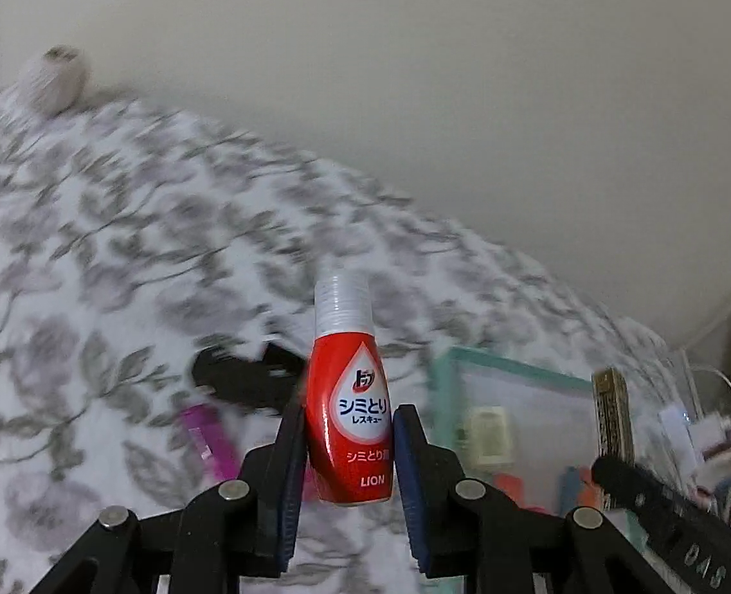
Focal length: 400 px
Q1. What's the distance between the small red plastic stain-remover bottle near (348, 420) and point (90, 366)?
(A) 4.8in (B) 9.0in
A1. B

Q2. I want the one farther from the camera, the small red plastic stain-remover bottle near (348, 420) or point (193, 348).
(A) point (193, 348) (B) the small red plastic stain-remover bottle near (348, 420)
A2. A

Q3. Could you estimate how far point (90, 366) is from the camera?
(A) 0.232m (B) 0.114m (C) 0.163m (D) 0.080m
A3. A

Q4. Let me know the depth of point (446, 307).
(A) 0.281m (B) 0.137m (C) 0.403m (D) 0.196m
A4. C

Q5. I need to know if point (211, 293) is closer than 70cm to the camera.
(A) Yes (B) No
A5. A

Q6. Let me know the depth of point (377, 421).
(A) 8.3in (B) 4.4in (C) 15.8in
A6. B

